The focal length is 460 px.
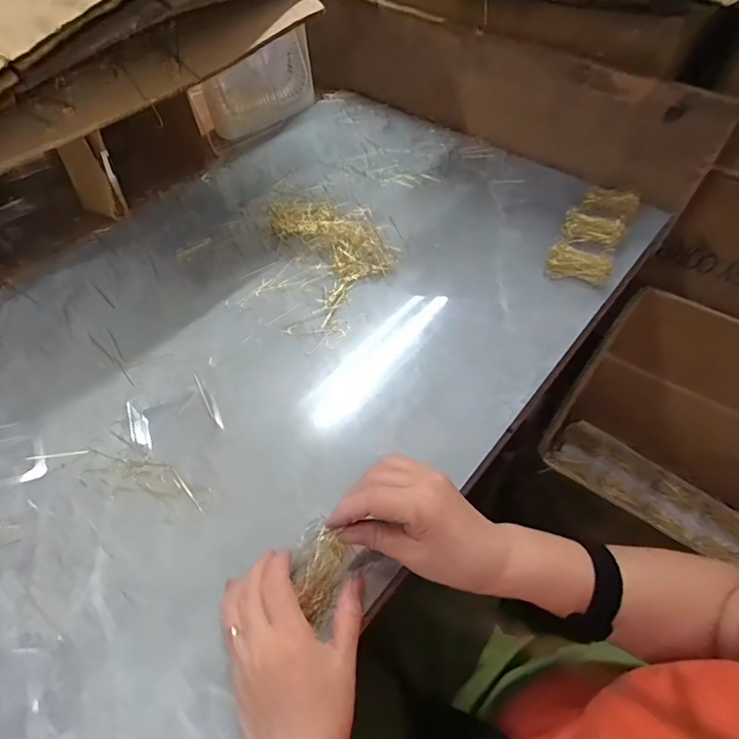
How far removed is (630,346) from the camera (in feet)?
2.473

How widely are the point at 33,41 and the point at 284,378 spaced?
1.174ft

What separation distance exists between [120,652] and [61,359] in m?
0.322

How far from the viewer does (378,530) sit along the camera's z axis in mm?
336

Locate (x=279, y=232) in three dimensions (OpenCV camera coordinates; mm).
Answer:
(-117, -180, 607)

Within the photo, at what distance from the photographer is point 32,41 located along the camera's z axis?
390 mm

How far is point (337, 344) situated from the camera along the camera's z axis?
1.701 ft

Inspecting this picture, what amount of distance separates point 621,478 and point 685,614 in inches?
22.37

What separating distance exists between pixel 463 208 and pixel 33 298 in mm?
578

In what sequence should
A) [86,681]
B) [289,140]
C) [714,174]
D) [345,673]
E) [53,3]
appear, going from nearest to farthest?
[345,673], [86,681], [53,3], [714,174], [289,140]

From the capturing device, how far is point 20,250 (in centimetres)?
62.2

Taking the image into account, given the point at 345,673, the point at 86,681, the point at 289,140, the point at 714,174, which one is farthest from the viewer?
the point at 289,140

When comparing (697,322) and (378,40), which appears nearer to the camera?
(697,322)

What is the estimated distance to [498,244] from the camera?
1.972ft

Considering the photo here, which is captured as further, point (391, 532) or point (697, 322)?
point (697, 322)

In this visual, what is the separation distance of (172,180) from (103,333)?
35.1 cm

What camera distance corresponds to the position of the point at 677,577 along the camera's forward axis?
1.165ft

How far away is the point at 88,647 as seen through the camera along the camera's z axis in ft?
1.171

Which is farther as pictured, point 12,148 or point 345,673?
point 12,148

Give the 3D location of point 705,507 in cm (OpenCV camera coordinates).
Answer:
(60.0, 24.7, 82.8)

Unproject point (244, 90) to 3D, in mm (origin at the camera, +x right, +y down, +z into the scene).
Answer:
(-210, -467, 778)

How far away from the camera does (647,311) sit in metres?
0.689

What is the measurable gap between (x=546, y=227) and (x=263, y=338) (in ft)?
1.320
